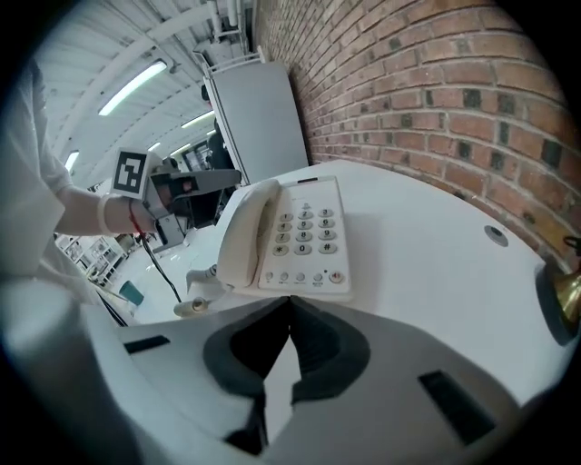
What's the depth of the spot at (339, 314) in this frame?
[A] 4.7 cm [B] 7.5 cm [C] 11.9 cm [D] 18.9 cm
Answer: B
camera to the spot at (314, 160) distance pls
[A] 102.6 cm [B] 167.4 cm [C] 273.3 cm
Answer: A
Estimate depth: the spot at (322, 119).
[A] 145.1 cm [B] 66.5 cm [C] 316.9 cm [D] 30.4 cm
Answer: B
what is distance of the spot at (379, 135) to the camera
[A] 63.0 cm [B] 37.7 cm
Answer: B
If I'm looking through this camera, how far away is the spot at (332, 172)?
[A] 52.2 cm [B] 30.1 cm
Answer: A
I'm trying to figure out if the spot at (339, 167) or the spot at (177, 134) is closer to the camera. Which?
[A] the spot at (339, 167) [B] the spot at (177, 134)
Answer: A
